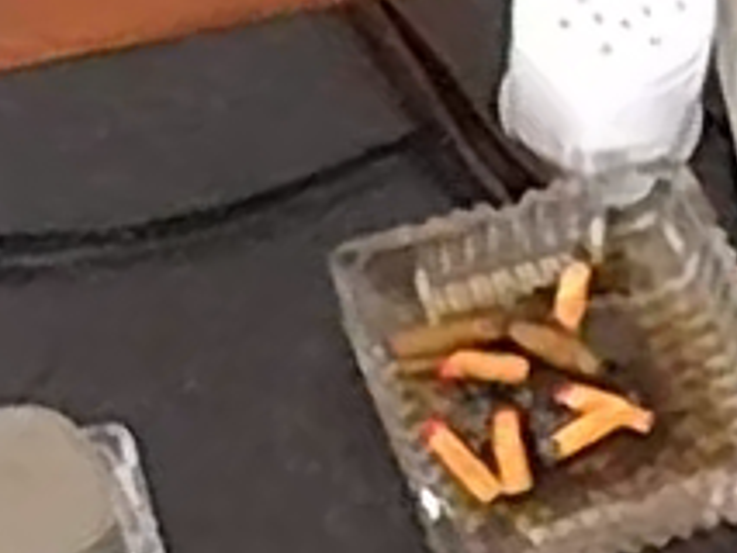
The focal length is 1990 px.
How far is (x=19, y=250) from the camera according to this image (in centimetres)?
67.1

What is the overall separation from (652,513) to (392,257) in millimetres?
118

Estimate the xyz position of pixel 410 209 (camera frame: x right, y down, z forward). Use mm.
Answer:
(14, -22, 662)

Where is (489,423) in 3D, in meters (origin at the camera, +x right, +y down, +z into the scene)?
(0.037, 0.045, 0.603)

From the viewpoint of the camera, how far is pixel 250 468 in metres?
0.622

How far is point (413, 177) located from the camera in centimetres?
66.7

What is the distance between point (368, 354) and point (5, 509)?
0.499 ft

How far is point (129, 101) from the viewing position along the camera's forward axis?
69.5cm

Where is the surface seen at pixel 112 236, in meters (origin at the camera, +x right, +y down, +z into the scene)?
(-0.084, -0.013, 0.671)

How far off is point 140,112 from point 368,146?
8.0cm

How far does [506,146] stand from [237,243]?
9.5 centimetres

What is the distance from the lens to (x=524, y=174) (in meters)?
0.661

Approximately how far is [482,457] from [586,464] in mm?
32

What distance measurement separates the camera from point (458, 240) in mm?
638

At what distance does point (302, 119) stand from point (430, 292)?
0.085 meters

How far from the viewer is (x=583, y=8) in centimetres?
60.8

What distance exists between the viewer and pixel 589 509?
57.0 centimetres

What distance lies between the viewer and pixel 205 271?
0.664 meters
